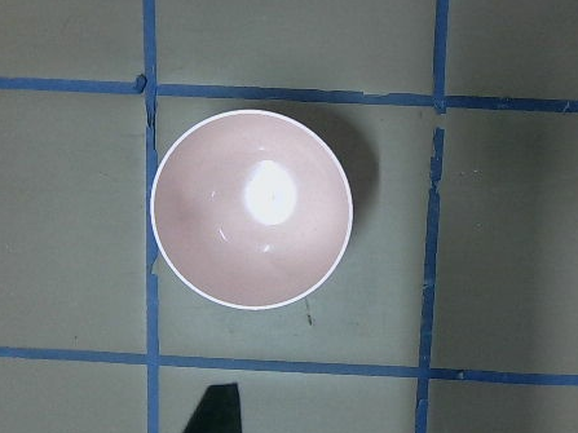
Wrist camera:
Q: Estimate the distance from the camera to the pink bowl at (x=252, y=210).
A) 50.7 centimeters
B) 25.5 centimeters
A: A
Q: Should the TCP slide left or right to align with the pink bowl?
A) left
B) right
A: A
